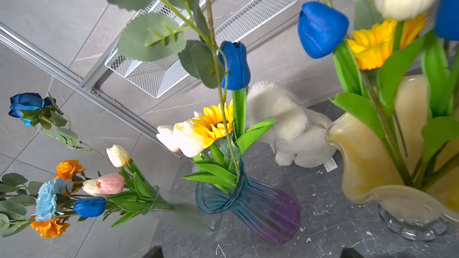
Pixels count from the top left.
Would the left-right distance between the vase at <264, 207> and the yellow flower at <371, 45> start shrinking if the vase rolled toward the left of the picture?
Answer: no
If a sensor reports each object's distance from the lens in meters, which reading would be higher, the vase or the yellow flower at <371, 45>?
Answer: the vase
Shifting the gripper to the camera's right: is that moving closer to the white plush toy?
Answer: yes
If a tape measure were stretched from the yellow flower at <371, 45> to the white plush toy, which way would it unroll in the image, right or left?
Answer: left
